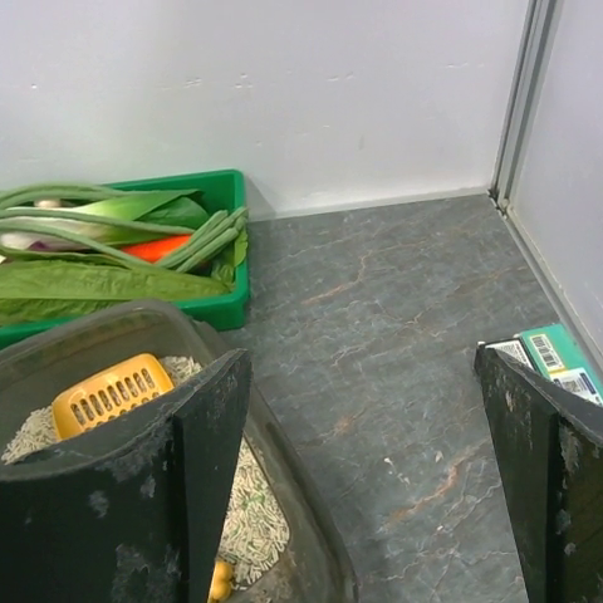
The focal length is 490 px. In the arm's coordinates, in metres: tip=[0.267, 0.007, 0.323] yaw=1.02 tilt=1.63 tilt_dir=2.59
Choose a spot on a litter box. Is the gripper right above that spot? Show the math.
Litter box: pixel (314, 572)
Where the gripper would land: (377, 599)
Offset right in the image ~ -0.040 m
Offset up in the image ~ -0.001 m
Image right, in the arm's axes = (cos(yaw), sin(yaw)) = (cos(1.02), sin(1.02)) = (0.523, 0.852)
Image up, in the arm's axes = (-sin(yaw), cos(yaw)) = (-0.852, 0.523)
Move = offset right * image right + offset up * image up = -0.040 * (0.523, 0.852) + (-0.001) * (-0.852, 0.523) = (-0.020, -0.035) m
New position = tip + move = (0.267, 0.007) + (-0.020, -0.035) = (0.247, -0.028) m
Length of the move = sqrt((-0.020)**2 + (-0.035)**2) = 0.040 m
Lined up (within 0.02 m)? 0.040 >= 0.02, so no
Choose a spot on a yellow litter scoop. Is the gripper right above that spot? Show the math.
Yellow litter scoop: pixel (138, 380)
Where the gripper would land: (377, 599)
Offset right in the image ~ -0.236 m
Offset up in the image ~ 0.189 m
Image right, in the arm's axes = (cos(yaw), sin(yaw)) = (cos(1.02), sin(1.02)) = (0.523, 0.852)
Image up, in the arm's axes = (-sin(yaw), cos(yaw)) = (-0.852, 0.523)
Move = offset right * image right + offset up * image up = -0.236 * (0.523, 0.852) + 0.189 * (-0.852, 0.523) = (-0.284, -0.102) m
New position = tip + move = (0.267, 0.007) + (-0.284, -0.102) = (-0.017, -0.095) m
Length of the move = sqrt((-0.284)**2 + (-0.102)**2) = 0.302 m
Lined up (within 0.02 m)? 0.302 >= 0.02, so no
